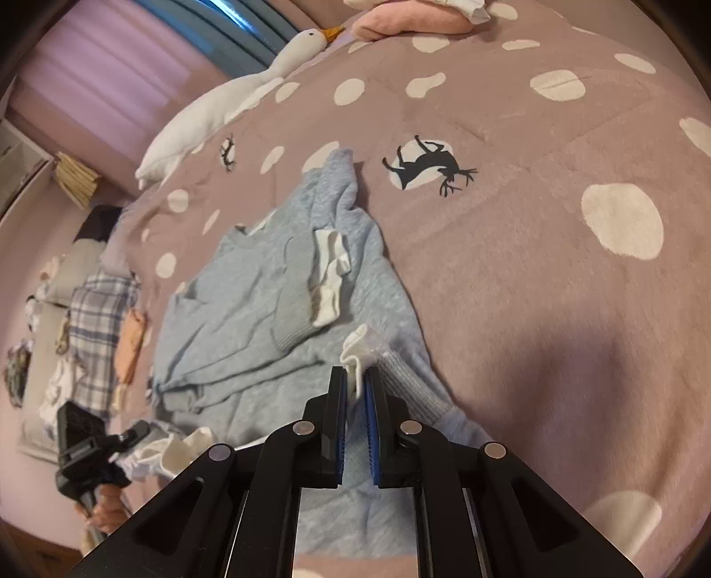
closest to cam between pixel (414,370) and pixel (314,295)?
Pixel (414,370).

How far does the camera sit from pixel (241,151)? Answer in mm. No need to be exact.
522 millimeters.

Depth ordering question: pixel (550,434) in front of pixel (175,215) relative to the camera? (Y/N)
Y.

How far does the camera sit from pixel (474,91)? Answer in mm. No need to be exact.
224 millimeters.

